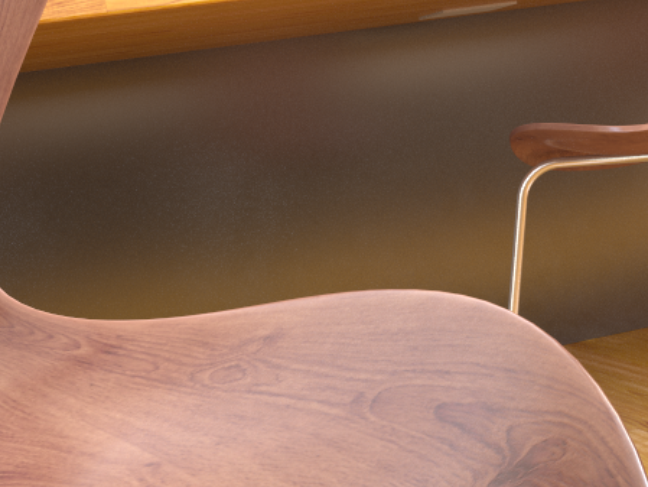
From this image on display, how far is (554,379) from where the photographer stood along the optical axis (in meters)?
0.23

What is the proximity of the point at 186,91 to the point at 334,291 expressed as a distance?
38cm

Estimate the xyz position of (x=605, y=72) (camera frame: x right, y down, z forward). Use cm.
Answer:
(47, -28, 214)

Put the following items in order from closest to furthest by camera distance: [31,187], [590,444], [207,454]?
[590,444] < [207,454] < [31,187]

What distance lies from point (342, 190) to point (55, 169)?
442 millimetres

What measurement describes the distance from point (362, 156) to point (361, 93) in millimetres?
98

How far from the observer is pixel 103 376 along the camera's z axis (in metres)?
0.39

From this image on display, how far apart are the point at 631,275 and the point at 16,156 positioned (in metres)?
1.03

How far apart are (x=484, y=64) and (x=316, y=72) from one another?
0.28m

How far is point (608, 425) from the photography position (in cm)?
21

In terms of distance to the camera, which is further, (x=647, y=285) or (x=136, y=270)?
(x=647, y=285)

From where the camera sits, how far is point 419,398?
0.27m

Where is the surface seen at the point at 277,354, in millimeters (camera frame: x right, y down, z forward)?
(-13, 31, 354)

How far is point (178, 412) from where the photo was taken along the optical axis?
1.15ft

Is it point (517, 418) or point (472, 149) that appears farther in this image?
point (472, 149)

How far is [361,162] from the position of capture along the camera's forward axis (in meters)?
2.02

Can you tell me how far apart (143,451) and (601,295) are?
6.27ft

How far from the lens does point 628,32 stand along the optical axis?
2.15 m

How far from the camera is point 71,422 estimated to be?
37 centimetres

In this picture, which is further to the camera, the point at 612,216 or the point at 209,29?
the point at 612,216

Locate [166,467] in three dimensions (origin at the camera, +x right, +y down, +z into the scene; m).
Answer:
(-0.04, 0.05, 0.31)

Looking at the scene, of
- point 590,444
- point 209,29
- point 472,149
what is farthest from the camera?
point 472,149

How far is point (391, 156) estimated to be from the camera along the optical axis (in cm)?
204
